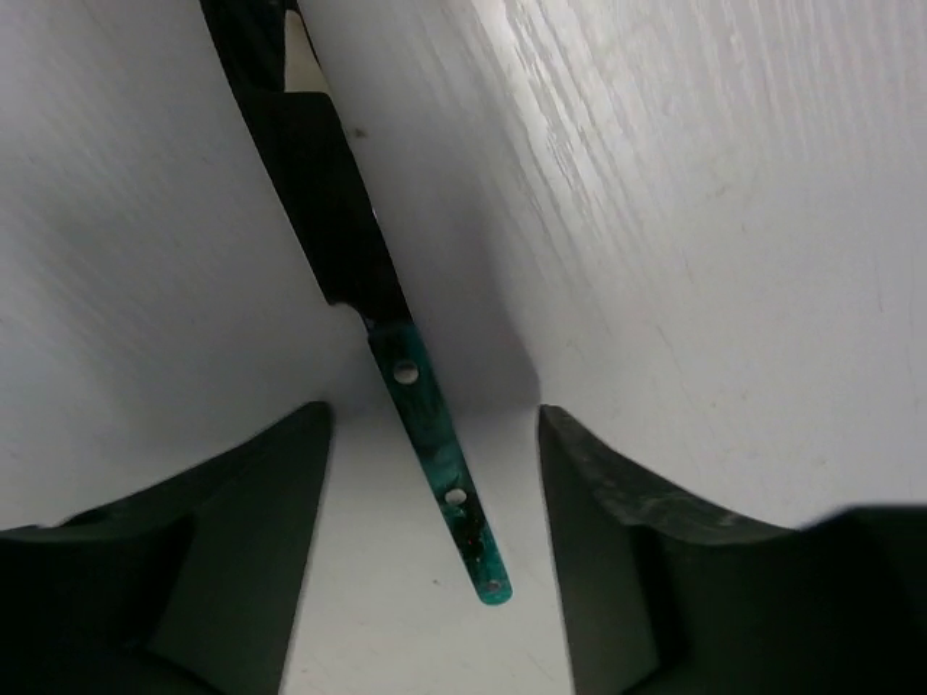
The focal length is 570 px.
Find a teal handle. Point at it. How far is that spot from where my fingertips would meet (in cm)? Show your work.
Where the fingertips would meet: pixel (432, 417), depth ≈ 14.9 cm
Teal handle: pixel (438, 466), depth ≈ 16.0 cm
Ahead = object depth − fingertip depth = 16.0 − 14.9 = 1.1 cm
Right of the fingertips ≈ 0.1 cm
Down from the fingertips ≈ 1.5 cm
Distance = √(ahead² + right² + down²) = √(1.1² + 0.1² + 1.5²) = 1.9 cm
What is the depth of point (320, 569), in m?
0.19
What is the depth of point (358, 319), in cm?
13.9
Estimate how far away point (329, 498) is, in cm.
17.1
